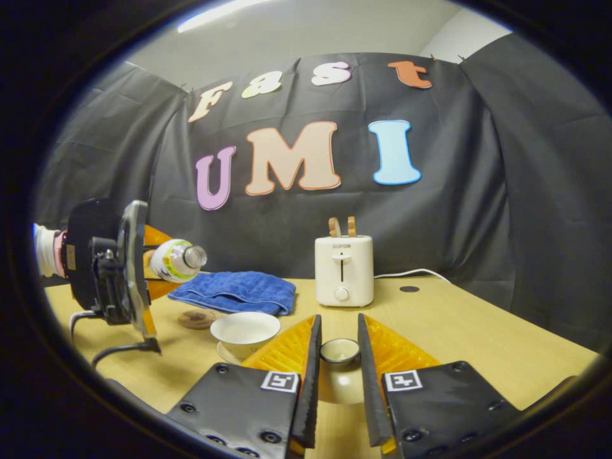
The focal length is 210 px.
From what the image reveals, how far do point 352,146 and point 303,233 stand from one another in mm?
448

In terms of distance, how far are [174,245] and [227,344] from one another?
0.160 m

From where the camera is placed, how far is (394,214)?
27.71 inches

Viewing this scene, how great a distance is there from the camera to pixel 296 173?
2.624 feet

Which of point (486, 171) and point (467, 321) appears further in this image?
point (486, 171)

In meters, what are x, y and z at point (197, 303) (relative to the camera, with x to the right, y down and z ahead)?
(-0.272, 0.197, 0.421)

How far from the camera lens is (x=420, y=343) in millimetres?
237

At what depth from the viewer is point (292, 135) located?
79.5 cm

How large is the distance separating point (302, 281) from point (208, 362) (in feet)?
1.787

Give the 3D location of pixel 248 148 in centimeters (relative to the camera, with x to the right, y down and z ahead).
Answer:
(-27.4, -41.5, 84.4)

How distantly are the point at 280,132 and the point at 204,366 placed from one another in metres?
0.920

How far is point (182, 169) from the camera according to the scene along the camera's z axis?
0.997m

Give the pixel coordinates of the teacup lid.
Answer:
[339, 354]

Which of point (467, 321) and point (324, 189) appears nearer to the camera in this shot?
point (467, 321)

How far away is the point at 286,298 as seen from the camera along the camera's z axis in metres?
0.456

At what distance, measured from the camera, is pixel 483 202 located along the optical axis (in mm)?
573

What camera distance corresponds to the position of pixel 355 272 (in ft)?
1.432

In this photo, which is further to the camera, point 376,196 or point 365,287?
point 376,196
